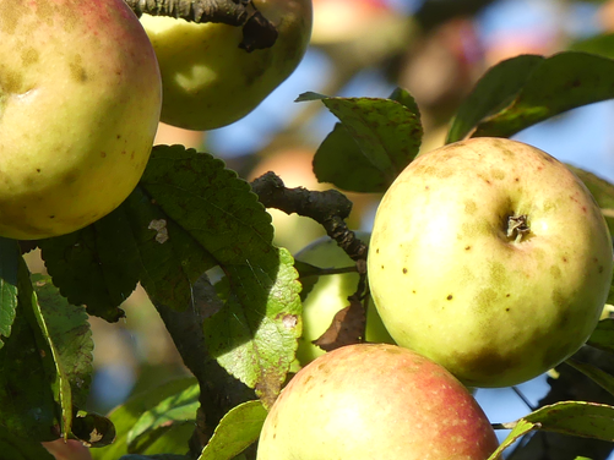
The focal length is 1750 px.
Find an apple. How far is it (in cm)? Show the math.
Position in the image: (489, 259)
Edge pixels: (418, 157), (559, 361)
Apparent span = √((559 − 418)² + (361 − 157)²) = 248 px
Actual span ≈ 6.9 cm
Depth = focal length × actual span / apparent span = 1750 × 6.9 / 248 = 48.7 cm
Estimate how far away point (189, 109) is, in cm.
59.1
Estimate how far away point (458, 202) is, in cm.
48.7
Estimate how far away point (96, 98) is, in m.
0.450
